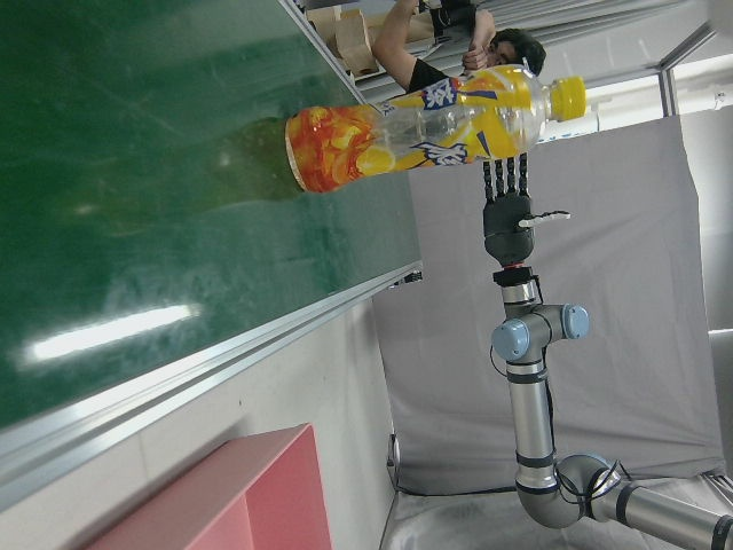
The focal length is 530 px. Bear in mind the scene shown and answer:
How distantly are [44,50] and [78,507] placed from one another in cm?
37.4

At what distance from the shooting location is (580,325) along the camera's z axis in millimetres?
1112

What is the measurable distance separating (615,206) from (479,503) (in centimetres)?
89.8

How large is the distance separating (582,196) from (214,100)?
136.8cm

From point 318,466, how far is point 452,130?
17.34 inches

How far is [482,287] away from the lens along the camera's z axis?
1.531 metres

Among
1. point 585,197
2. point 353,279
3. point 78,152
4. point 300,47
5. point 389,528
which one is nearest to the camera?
point 78,152

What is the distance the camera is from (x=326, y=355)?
3.553 feet

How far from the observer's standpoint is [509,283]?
1.187m

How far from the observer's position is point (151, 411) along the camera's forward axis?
19.4 centimetres

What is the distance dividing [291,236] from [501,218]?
89.5 centimetres

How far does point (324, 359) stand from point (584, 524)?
2.610 feet

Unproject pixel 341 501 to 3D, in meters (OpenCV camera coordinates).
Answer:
(-0.051, 0.445, 1.038)

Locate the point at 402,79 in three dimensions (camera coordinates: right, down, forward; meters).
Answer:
(0.110, -0.618, 1.679)

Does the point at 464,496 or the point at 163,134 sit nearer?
the point at 163,134

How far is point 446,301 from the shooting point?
155.4 cm

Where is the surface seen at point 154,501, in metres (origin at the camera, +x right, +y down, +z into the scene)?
(-0.196, 0.207, 0.483)

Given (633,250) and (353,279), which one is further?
(633,250)

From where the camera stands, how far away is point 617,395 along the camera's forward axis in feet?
4.890

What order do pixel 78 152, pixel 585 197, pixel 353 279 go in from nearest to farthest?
1. pixel 78 152
2. pixel 353 279
3. pixel 585 197

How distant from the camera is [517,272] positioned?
1.185 metres

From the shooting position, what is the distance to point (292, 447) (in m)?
0.652

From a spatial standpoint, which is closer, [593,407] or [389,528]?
[389,528]
